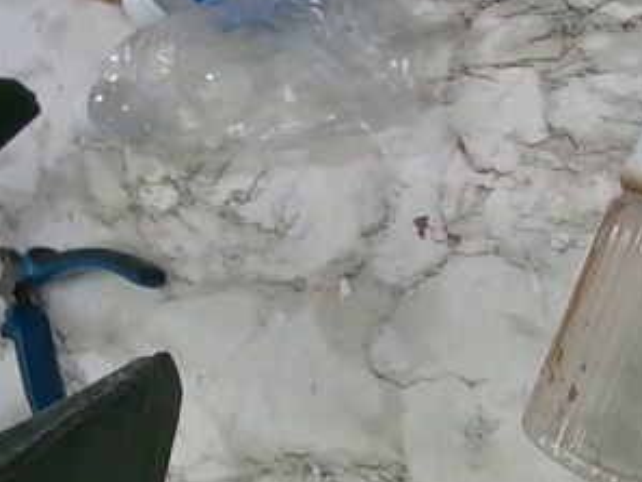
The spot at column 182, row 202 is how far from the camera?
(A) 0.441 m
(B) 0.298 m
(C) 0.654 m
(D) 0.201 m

A

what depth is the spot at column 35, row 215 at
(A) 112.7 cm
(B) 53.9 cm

B

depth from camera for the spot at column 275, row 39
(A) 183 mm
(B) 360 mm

B

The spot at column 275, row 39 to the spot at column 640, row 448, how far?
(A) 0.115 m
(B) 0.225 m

B

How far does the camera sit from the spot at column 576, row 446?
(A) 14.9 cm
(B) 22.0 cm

B

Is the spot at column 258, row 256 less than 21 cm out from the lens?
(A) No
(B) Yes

A

